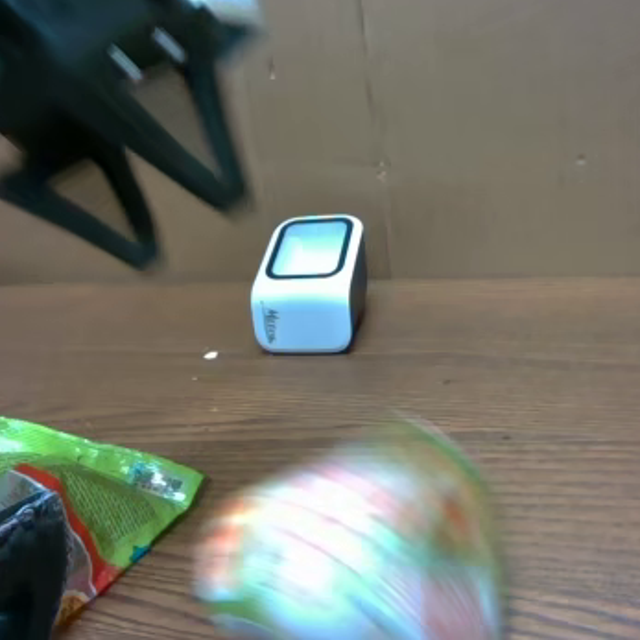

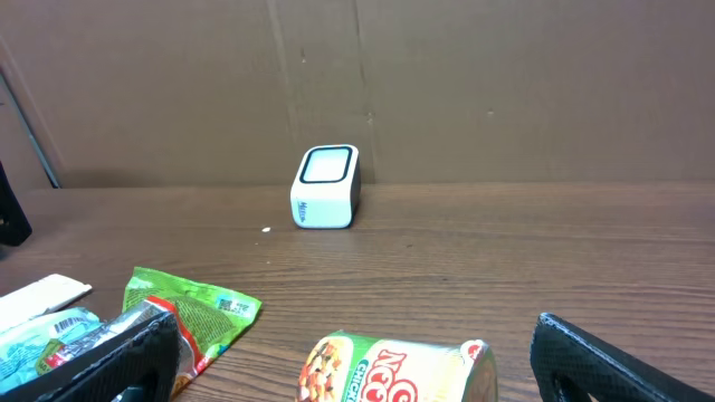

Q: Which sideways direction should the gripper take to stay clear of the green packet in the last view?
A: right
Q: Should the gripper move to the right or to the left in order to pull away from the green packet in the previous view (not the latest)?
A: right
